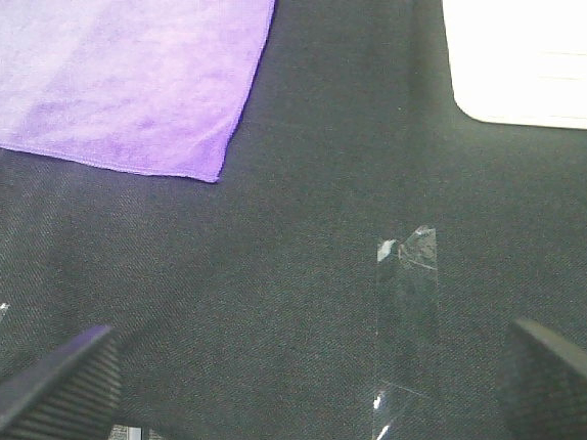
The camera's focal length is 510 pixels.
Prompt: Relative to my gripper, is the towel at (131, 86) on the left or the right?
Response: left

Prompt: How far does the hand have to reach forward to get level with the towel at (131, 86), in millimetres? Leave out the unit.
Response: 386

